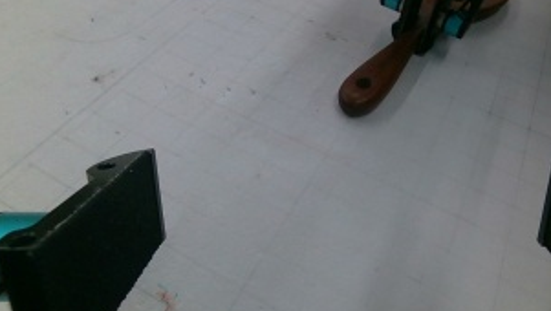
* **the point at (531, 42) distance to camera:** 26.9 centimeters
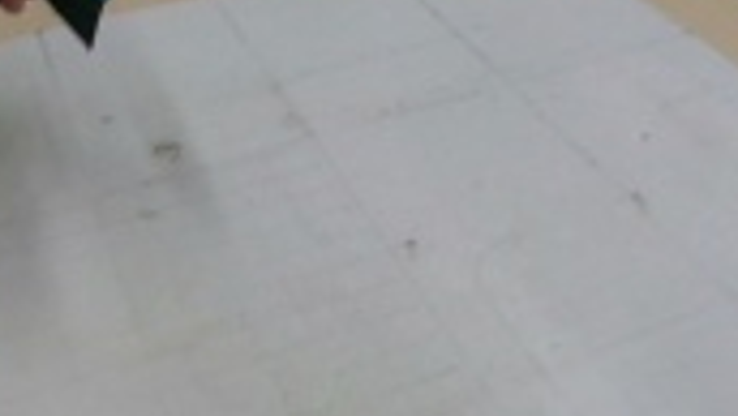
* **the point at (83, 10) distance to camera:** 40.9 centimeters
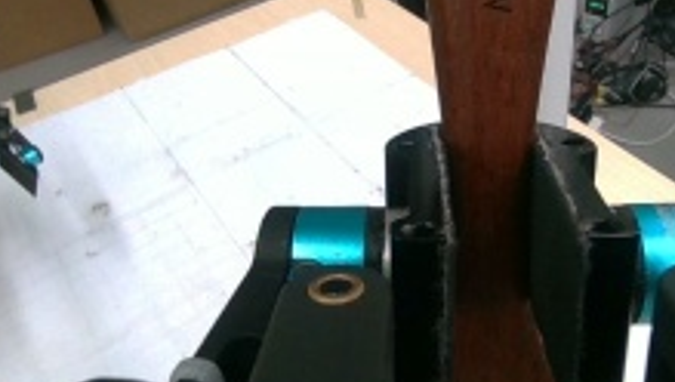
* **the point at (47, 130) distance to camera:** 73.4 centimeters
